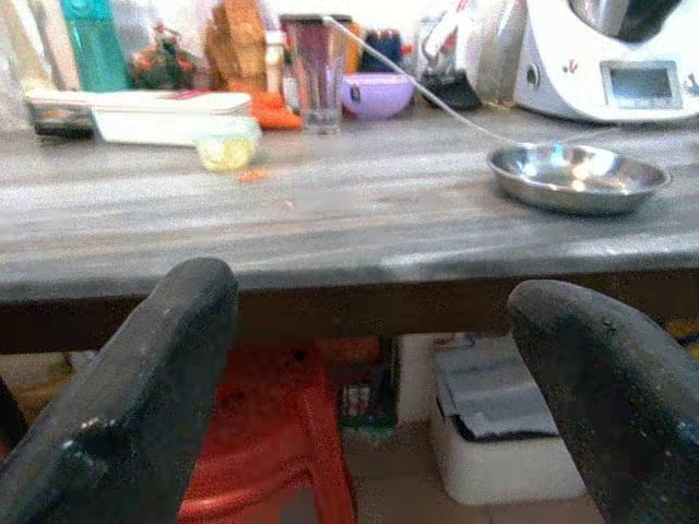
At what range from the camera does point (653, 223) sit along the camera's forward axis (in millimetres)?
371

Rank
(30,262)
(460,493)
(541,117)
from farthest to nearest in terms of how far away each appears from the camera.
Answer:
1. (460,493)
2. (541,117)
3. (30,262)

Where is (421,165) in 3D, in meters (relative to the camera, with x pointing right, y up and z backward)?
(0.080, 0.111, -0.518)

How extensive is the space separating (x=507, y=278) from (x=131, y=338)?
29.9 centimetres

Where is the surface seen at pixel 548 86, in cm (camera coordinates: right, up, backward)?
(32.0, 28.4, -71.7)

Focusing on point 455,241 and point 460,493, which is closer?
point 455,241

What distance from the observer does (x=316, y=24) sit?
1.855 ft

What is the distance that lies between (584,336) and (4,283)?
35.1cm

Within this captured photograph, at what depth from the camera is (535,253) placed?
32.6 centimetres

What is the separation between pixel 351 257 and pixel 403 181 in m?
0.175

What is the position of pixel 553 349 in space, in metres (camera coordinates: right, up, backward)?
(0.039, -0.018, -0.087)

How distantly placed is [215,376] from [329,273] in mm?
223

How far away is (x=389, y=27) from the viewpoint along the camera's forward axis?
85.4 cm

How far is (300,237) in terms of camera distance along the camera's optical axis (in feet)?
1.148

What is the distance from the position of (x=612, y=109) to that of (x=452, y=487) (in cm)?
75.8

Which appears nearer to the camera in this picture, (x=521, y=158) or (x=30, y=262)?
(x=30, y=262)

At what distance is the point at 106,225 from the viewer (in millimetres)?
370

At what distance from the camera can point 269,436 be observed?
1.701ft

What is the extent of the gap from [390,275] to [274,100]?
1.701ft

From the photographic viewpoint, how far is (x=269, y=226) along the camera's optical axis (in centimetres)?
36.7

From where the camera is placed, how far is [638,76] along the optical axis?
694 mm

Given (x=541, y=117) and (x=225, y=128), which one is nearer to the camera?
(x=225, y=128)

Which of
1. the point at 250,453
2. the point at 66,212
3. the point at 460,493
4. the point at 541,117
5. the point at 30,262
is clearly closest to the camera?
the point at 30,262
